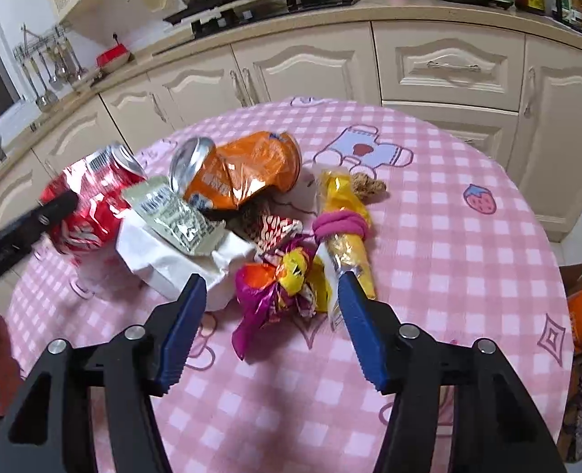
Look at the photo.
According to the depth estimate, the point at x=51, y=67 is 100 cm from the camera.
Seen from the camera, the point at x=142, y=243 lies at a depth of 15 cm.
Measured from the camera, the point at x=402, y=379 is 7 cm away.
